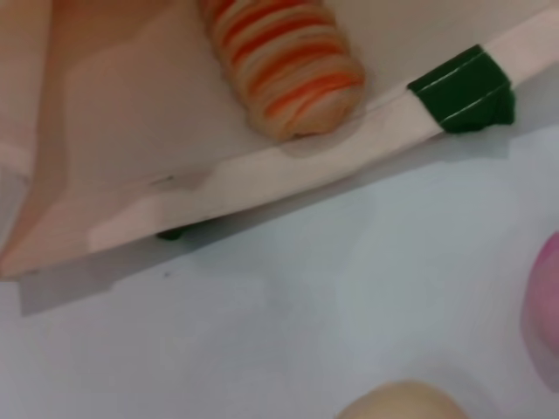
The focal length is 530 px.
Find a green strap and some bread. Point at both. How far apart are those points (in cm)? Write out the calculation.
Green strap: at (466, 93), depth ≈ 24.3 cm
Bread: at (290, 67), depth ≈ 23.7 cm
Difference across the image ≈ 8.1 cm
Depth difference = 24.3 − 23.7 = 0.6 cm
Straight-line distance = √(difference across the image² + depth difference²) = √(8.1² + 0.6²) = 8.1 cm
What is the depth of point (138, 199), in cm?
25.0
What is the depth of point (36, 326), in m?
0.234
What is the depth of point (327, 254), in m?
0.240
